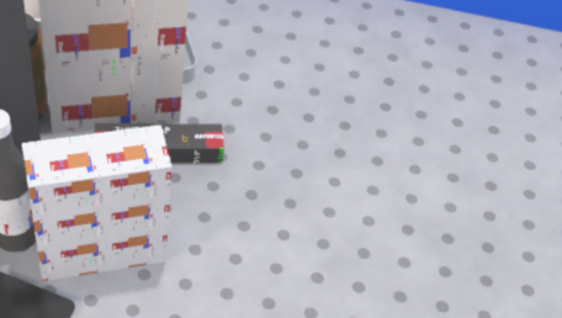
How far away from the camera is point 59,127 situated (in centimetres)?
129.9

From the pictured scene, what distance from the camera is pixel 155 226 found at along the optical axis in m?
1.120

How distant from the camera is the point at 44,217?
1042 millimetres

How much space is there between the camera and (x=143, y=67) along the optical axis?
1.244 m

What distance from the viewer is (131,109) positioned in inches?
51.33

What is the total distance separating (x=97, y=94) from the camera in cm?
126.4

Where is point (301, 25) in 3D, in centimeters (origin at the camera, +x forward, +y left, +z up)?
(151.9, -3.2, 22.1)

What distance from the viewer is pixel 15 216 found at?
110.9cm

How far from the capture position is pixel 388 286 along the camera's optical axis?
121.7 cm

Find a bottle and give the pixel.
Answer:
[6, 186]

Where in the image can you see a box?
[114, 35]
